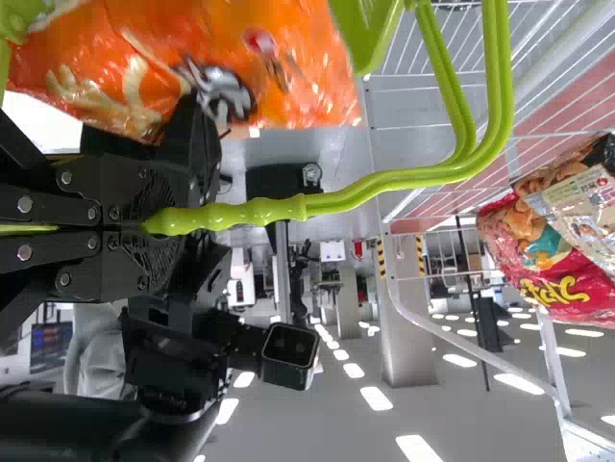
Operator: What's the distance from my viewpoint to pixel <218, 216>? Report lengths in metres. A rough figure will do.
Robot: 0.15 metres.
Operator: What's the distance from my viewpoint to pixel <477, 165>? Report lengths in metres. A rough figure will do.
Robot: 0.17 metres.
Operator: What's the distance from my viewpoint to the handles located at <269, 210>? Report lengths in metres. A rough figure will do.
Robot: 0.15 metres.
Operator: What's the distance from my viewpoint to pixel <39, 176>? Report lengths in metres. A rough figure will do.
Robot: 0.12 metres.
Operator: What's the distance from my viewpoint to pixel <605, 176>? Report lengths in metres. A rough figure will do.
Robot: 0.45 metres.
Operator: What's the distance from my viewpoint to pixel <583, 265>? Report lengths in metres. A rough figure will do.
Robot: 0.53 metres.
